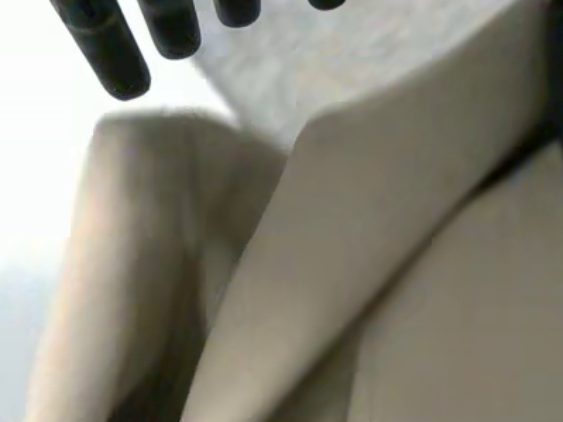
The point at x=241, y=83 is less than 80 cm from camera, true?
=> Yep
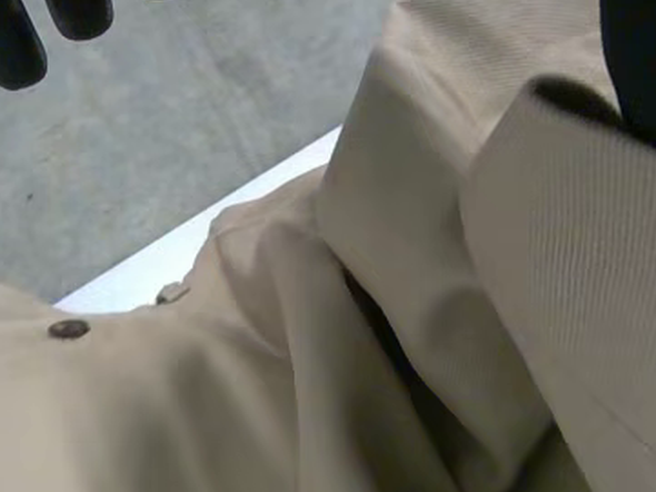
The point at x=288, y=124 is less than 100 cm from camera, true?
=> Yep
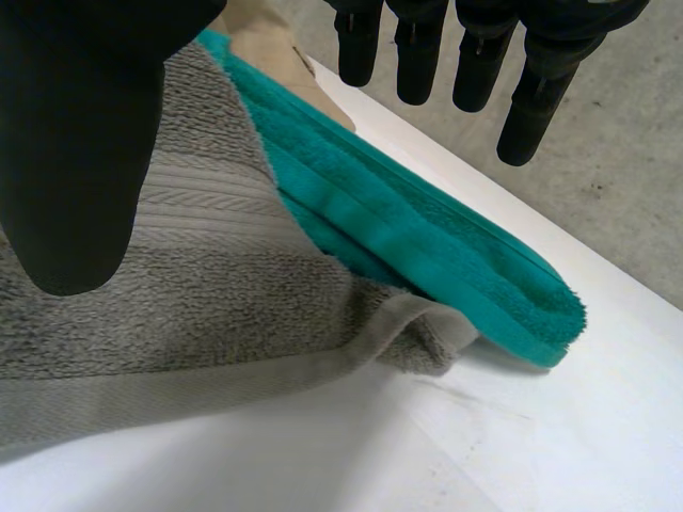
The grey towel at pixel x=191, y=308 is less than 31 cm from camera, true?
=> Yep
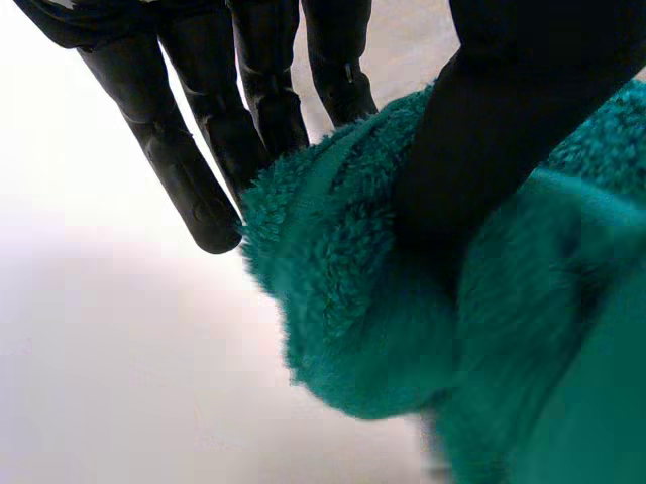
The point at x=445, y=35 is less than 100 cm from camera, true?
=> Yep
